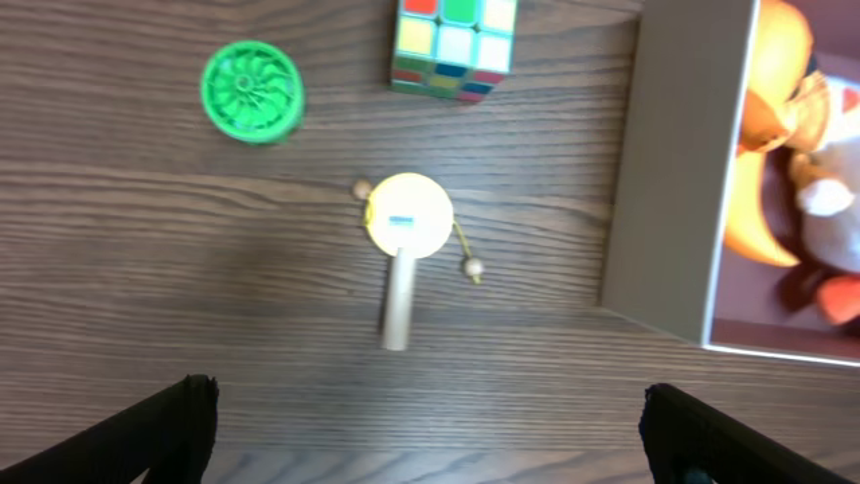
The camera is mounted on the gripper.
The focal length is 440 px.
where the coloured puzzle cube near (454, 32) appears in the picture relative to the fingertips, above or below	above
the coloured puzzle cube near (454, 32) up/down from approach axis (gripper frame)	7.1 centimetres up
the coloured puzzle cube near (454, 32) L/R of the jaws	right
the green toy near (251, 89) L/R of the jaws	left
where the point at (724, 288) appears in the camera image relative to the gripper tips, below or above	above
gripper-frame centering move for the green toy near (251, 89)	9.3 centimetres left, 4.5 centimetres up
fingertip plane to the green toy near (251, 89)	16.7 centimetres
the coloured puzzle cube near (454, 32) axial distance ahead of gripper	15.7 centimetres
